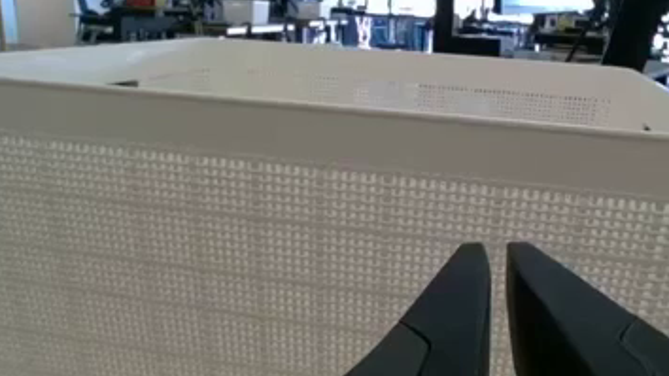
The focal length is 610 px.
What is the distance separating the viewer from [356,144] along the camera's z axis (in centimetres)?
23.8

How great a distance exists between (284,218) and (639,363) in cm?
20.3

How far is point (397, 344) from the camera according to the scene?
0.228 feet

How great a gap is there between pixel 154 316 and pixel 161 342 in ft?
0.045

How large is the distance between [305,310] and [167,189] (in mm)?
77

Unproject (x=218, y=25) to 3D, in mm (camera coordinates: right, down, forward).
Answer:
(-699, -1005, 3872)

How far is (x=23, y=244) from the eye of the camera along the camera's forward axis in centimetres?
29.8

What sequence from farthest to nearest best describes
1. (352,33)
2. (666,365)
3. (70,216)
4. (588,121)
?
(352,33), (588,121), (70,216), (666,365)

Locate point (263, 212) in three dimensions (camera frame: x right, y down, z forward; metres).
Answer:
(-0.028, 0.010, 0.259)

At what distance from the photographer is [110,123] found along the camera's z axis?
0.862 feet

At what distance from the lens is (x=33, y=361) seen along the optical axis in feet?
1.055

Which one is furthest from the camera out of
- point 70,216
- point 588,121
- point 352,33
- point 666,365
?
point 352,33

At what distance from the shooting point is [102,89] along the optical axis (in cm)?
25.8

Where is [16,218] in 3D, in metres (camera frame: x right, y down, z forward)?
(-0.138, 0.013, 0.294)

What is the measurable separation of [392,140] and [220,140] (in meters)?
0.069

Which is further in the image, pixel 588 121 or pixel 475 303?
pixel 588 121

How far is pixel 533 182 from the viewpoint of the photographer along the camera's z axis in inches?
8.82

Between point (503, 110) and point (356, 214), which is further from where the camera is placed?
point (503, 110)

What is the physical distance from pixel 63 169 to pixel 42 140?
0.046 feet

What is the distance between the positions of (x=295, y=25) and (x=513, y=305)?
5.010 metres

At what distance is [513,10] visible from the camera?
1150 mm

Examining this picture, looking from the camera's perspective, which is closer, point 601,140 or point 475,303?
point 475,303

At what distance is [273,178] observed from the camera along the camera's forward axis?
0.827 feet
